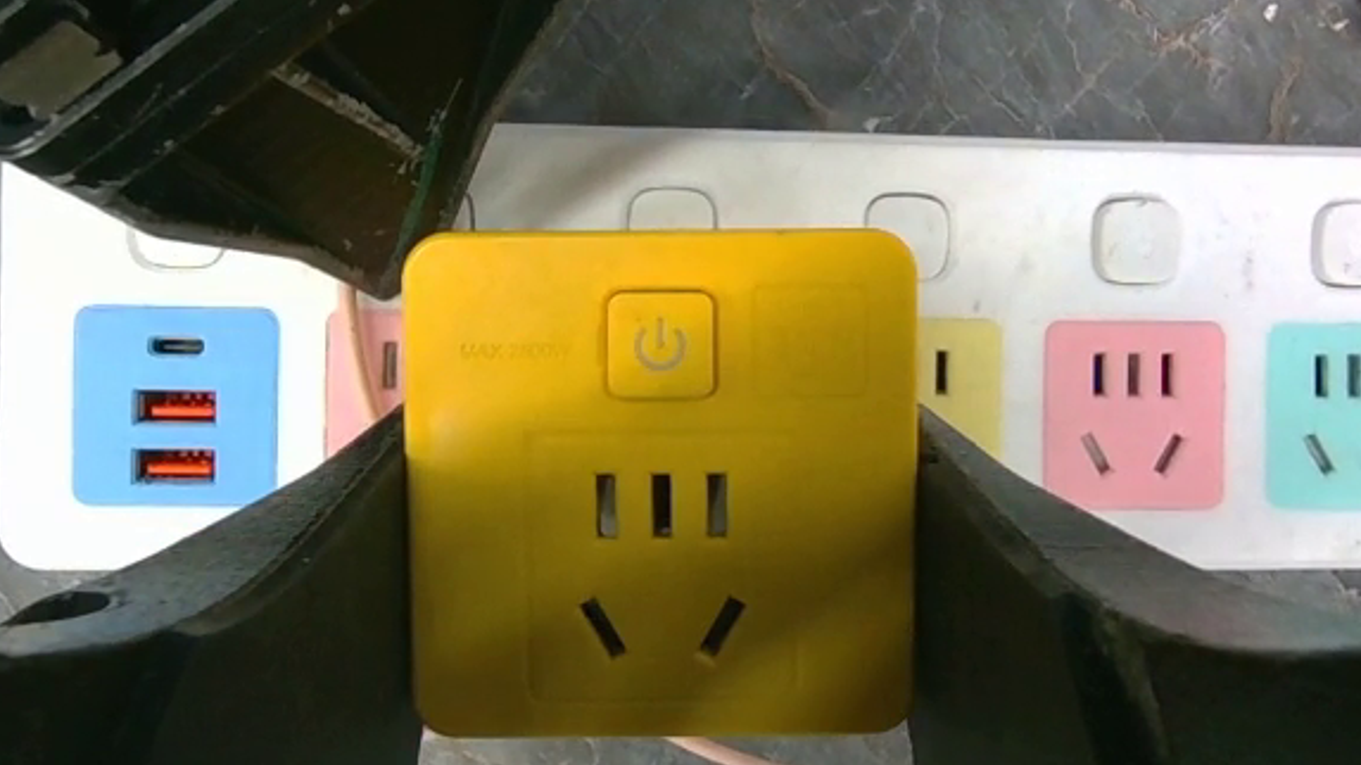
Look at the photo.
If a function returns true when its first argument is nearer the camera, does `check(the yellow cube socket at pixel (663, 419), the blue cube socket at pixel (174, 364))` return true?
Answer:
Yes.
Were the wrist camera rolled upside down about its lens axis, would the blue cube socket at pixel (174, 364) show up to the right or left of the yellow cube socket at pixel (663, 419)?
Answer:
Right.
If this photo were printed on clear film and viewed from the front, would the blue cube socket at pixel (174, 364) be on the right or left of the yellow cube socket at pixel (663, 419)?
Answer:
Left.
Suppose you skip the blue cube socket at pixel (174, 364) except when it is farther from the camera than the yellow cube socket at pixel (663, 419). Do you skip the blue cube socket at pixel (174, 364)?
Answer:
No.
